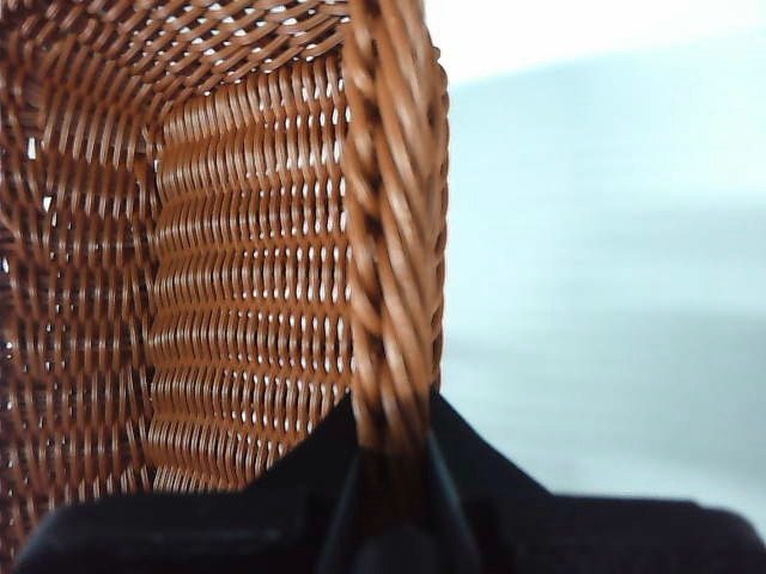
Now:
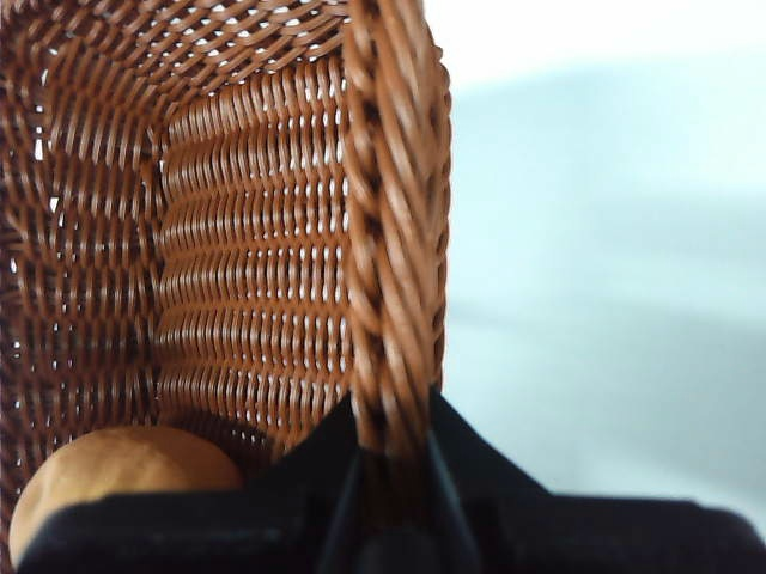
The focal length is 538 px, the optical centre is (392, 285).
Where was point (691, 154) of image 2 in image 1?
[563, 199]
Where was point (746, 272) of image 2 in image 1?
[616, 301]
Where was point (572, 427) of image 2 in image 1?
hidden
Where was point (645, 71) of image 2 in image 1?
[521, 127]
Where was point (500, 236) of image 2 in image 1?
hidden
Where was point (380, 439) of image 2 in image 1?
on the gripper
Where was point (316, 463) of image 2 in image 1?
on the gripper
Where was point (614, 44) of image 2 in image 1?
[494, 106]
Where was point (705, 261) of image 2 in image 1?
[582, 294]
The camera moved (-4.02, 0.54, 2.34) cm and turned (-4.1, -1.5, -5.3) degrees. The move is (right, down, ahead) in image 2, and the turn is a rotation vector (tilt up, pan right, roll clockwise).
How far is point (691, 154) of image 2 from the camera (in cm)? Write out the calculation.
Same point in image 1: (563, 199)
Lens distortion: small
Corrected for the turn = (563, 199) rotated by (4.1, 1.5, 5.3) degrees = (590, 175)
Disparity in x = 590 − 691 = -101 px
Pixels from centre = 590 − 392 = 198 px
Depth = (focal length × move right − pixels from centre × move ahead) ÷ disparity = (538 × (-4.02) − 198 × 2.34) ÷ (-101) = (-2162.76 − 463.32) ÷ (-101) = -2626.08 ÷ (-101) = 26.0 cm
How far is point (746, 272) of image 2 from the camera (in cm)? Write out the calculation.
Same point in image 1: (616, 301)
Lens distortion: small
Corrected for the turn = (616, 301) rotated by (4.1, 1.5, 5.3) degrees = (632, 284)
Disparity in x = 632 − 746 = -114 px
Pixels from centre = 632 − 392 = 240 px
Depth = (focal length × move right − pixels from centre × move ahead) ÷ disparity = (538 × (-4.02) − 240 × 2.34) ÷ (-114) = (-2162.76 − 561.6) ÷ (-114) = -2724.36 ÷ (-114) = 23.9 cm
